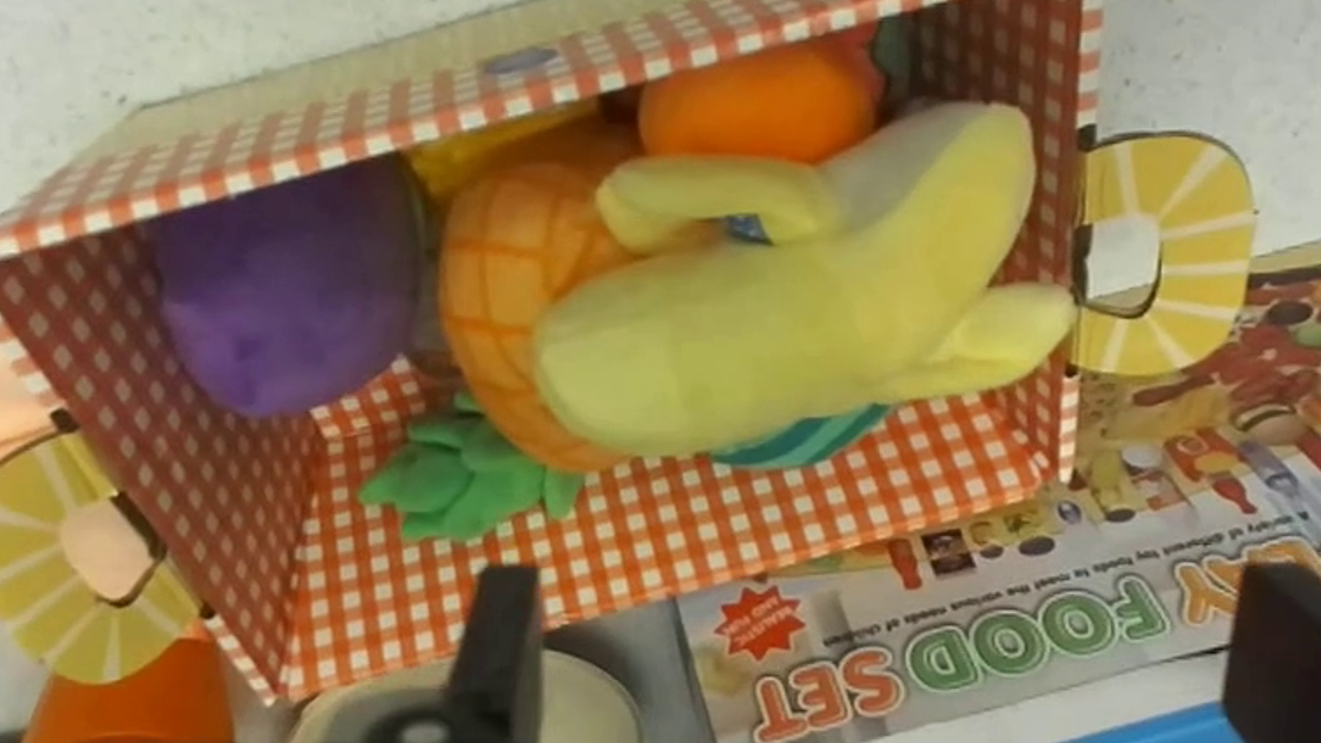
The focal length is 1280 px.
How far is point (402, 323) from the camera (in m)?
0.360
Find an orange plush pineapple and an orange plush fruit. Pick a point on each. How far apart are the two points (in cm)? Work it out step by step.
Orange plush pineapple: at (510, 277), depth ≈ 32.8 cm
Orange plush fruit: at (755, 107), depth ≈ 30.5 cm
Offset across the image ≈ 7.1 cm
Depth offset = 32.8 − 30.5 = 2.3 cm
Straight-line distance = √(offset across the image² + depth offset²) = √(7.1² + 2.3²) = 7.5 cm
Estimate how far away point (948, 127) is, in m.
0.282
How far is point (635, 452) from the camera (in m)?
0.307
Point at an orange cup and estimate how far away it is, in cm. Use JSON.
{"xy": [118, 731], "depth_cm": 45.5}
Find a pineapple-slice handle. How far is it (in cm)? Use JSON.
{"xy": [20, 566], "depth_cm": 32.8}
